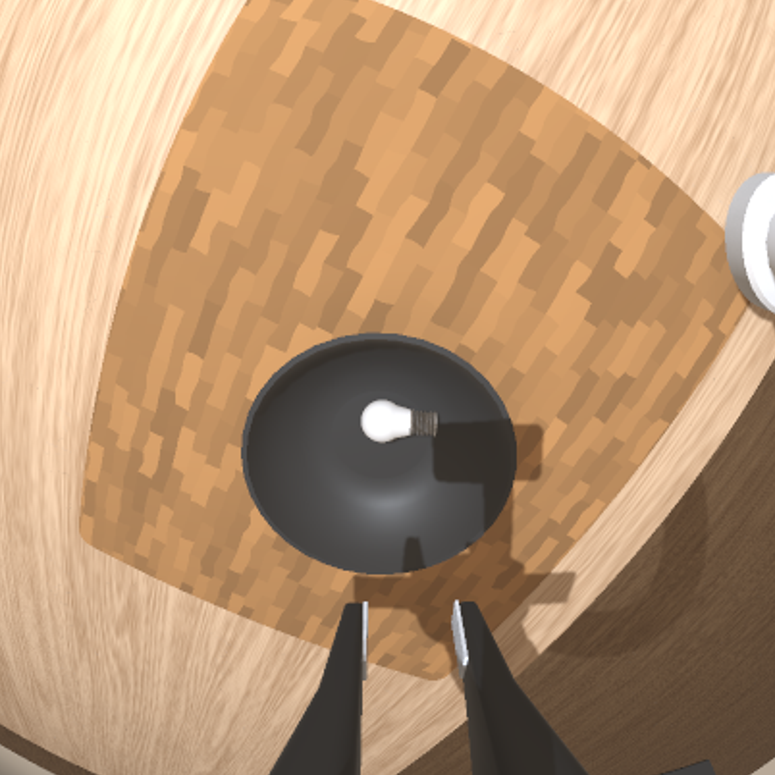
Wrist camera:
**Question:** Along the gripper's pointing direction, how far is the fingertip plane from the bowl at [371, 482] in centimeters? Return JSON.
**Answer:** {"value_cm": 14.5}

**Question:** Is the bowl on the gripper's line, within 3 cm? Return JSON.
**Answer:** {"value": false}

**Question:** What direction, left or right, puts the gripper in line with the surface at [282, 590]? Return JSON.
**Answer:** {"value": "left"}

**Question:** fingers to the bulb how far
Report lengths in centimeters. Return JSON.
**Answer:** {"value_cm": 12.4}

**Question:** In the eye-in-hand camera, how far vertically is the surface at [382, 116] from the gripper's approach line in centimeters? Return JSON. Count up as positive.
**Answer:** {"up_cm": 16.3}

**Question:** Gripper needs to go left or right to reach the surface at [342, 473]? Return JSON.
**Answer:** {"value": "left"}

